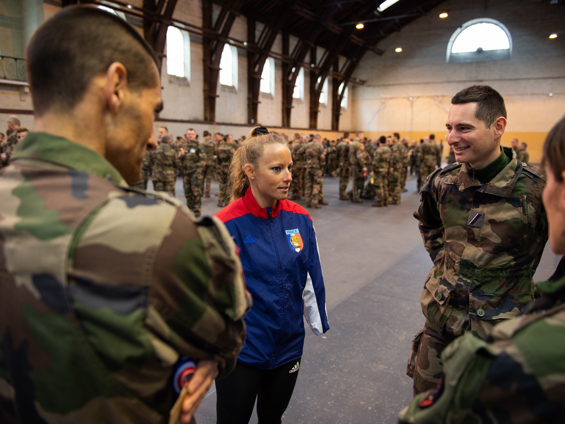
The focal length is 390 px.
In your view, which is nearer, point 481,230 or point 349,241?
point 481,230

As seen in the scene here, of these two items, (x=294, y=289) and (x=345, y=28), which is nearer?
(x=294, y=289)

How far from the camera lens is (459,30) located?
23235mm

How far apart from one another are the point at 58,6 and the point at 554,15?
23.5m

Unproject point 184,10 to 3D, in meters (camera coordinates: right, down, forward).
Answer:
(-3.75, -7.70, 14.98)

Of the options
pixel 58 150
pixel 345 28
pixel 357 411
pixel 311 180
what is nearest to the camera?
pixel 58 150

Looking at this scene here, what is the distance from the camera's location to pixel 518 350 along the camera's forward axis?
2.31 feet

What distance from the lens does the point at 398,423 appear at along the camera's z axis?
2.93ft

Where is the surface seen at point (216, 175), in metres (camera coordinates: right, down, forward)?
(-2.22, -1.24, 13.28)

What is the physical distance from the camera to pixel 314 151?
32.9 ft

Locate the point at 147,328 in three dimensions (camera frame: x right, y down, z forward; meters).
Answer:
(-0.25, 0.22, 0.73)

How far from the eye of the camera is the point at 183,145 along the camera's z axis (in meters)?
9.76

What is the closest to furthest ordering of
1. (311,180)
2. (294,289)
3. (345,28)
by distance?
1. (294,289)
2. (311,180)
3. (345,28)

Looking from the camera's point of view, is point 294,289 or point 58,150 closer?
point 58,150

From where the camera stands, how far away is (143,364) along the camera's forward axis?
0.74 m

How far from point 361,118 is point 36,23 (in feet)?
68.2

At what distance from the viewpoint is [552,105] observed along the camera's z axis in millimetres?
21881

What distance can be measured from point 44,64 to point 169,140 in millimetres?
8819

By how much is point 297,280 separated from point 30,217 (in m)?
1.27

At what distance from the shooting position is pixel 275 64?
2044cm

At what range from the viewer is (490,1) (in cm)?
2187

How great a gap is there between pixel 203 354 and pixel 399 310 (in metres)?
3.43

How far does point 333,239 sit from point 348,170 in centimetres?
533
